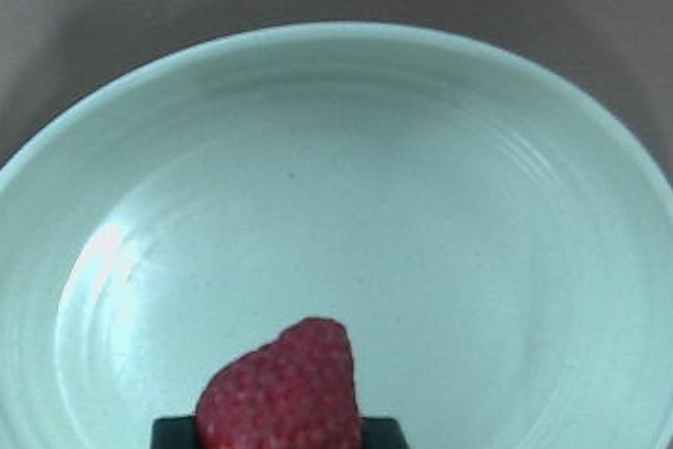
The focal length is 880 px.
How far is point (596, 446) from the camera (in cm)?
24.8
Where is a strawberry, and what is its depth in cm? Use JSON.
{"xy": [279, 416], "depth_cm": 14.1}
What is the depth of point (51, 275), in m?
0.21
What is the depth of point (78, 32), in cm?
19.8
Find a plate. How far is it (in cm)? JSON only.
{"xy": [408, 185], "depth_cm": 21.4}
